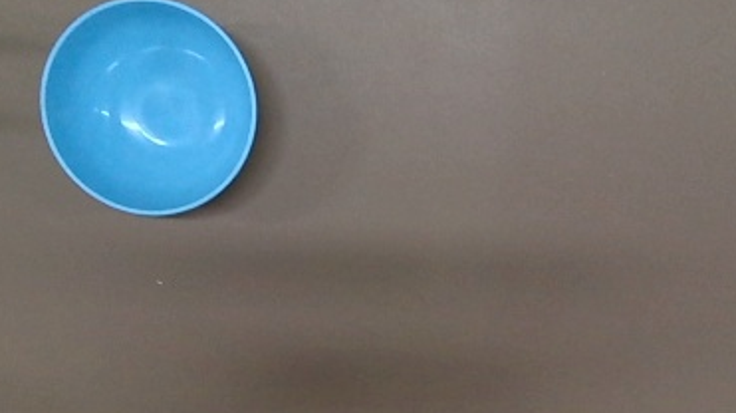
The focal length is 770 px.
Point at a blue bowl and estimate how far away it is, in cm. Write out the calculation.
Location: (149, 100)
Edge pixels: (69, 27), (227, 184)
Apparent size = √((227 − 69)² + (184 − 27)²) = 223 px
Real size ≈ 13.4 cm
Distance = focal length × real size / apparent size = 770 × 13.4 / 223 = 46.3 cm
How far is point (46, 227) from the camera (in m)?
0.539
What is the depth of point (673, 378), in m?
0.568
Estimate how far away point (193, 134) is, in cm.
51.9
